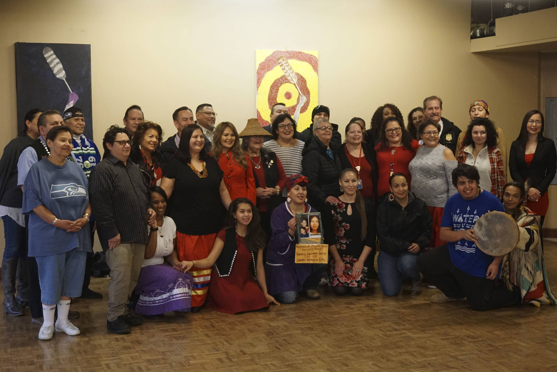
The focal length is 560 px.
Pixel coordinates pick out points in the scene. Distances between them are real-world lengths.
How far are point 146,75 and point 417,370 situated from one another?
4485 mm

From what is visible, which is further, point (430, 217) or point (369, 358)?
point (430, 217)

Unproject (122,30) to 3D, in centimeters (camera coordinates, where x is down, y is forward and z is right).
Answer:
(-173, 621, -174)

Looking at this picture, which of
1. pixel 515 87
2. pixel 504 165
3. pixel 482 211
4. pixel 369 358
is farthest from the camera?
pixel 515 87

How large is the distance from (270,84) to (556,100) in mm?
4158

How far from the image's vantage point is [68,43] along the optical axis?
6023mm

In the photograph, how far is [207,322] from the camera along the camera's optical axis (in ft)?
13.9

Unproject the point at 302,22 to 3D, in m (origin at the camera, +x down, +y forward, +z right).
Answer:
(-1.98, 6.78, 0.29)

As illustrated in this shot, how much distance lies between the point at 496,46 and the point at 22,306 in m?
6.31

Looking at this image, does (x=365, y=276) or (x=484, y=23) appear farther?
(x=484, y=23)

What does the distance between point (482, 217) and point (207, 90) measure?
353 cm

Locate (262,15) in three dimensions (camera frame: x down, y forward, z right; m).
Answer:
(-2.03, 6.64, -0.19)

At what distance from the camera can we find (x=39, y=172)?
12.3 feet

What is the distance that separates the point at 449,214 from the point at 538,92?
4289 mm

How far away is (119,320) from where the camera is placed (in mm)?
3975

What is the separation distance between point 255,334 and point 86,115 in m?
3.43

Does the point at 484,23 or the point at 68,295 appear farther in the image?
the point at 484,23

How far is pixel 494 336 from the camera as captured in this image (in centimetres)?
384

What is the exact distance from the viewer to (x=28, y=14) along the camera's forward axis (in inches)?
233

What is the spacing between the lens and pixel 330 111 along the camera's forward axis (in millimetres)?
6984

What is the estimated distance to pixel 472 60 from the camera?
752 centimetres

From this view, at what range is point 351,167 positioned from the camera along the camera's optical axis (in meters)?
5.23

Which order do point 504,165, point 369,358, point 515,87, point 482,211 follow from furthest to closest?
point 515,87 > point 504,165 > point 482,211 > point 369,358
